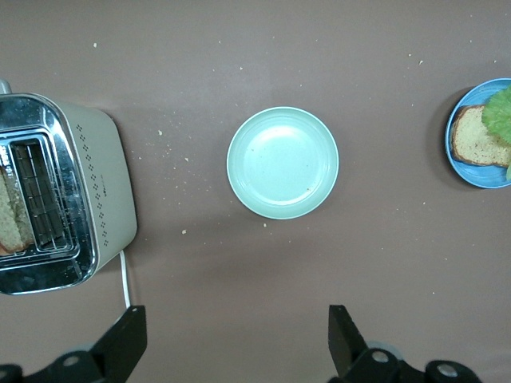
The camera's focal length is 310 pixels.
1. How wide does the blue plate at pixel <283, 155> measure?
19.9cm
2. How far does the camera sit from the toaster at pixel <65, 169>?
37.3cm
